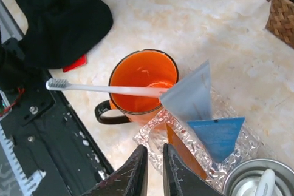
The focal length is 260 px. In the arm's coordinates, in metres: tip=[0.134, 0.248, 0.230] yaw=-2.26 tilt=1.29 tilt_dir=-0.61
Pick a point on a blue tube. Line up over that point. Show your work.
Blue tube: at (217, 135)
Going straight down, the gripper lands at: (199, 192)
Error right in the image ~ 0.033 m
Error up in the image ~ 0.034 m
Image right, in the arm's axes = (cos(yaw), sin(yaw)) = (cos(-2.26), sin(-2.26)) = (-0.636, -0.772)
Image up, in the arm's axes = (-sin(yaw), cos(yaw)) = (0.772, -0.636)
Move = error right * image right + error up * image up = 0.033 * (-0.636, -0.772) + 0.034 * (0.772, -0.636) = (0.005, -0.047) m
Goal = tip + move = (0.134, 0.248) + (0.005, -0.047) = (0.139, 0.201) m
Length of the move = sqrt(0.005**2 + (-0.047)**2) = 0.047 m
Lined up already (within 0.02 m)? 0.047 >= 0.02, so no
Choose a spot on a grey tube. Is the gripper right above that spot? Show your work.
Grey tube: at (190, 96)
Going straight down, the gripper lands at: (199, 192)
Error right in the image ~ 0.014 m, ignoring height (the point only appears left of the landing spot because of the viewpoint)
Error up in the image ~ 0.062 m
Image right, in the arm's axes = (cos(yaw), sin(yaw)) = (cos(-2.26), sin(-2.26)) = (-0.636, -0.772)
Image up, in the arm's axes = (-sin(yaw), cos(yaw)) = (0.772, -0.636)
Move = error right * image right + error up * image up = 0.014 * (-0.636, -0.772) + 0.062 * (0.772, -0.636) = (0.039, -0.050) m
Goal = tip + move = (0.134, 0.248) + (0.039, -0.050) = (0.173, 0.198) m
Length of the move = sqrt(0.039**2 + (-0.050)**2) = 0.063 m
Lined up (within 0.02 m)? 0.063 >= 0.02, so no
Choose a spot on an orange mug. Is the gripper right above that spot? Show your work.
Orange mug: at (141, 74)
Going straight down, the gripper lands at: (199, 192)
Error right in the image ~ -0.063 m
Error up in the image ~ 0.152 m
Image right, in the arm's axes = (cos(yaw), sin(yaw)) = (cos(-2.26), sin(-2.26)) = (-0.636, -0.772)
Image up, in the arm's axes = (-sin(yaw), cos(yaw)) = (0.772, -0.636)
Move = error right * image right + error up * image up = -0.063 * (-0.636, -0.772) + 0.152 * (0.772, -0.636) = (0.157, -0.048) m
Goal = tip + move = (0.134, 0.248) + (0.157, -0.048) = (0.291, 0.200) m
Length of the move = sqrt(0.157**2 + (-0.048)**2) = 0.164 m
Lined up (within 0.02 m)? 0.164 >= 0.02, so no
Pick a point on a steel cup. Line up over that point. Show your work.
Steel cup: at (293, 182)
Going straight down, the gripper lands at: (199, 192)
Error right in the image ~ 0.098 m
Error up in the image ~ -0.003 m
Image right, in the arm's axes = (cos(yaw), sin(yaw)) = (cos(-2.26), sin(-2.26)) = (-0.636, -0.772)
Image up, in the arm's axes = (-sin(yaw), cos(yaw)) = (0.772, -0.636)
Move = error right * image right + error up * image up = 0.098 * (-0.636, -0.772) + (-0.003) * (0.772, -0.636) = (-0.065, -0.074) m
Goal = tip + move = (0.134, 0.248) + (-0.065, -0.074) = (0.069, 0.174) m
Length of the move = sqrt((-0.065)**2 + (-0.074)**2) = 0.098 m
Lined up already (within 0.02 m)? 0.098 >= 0.02, so no
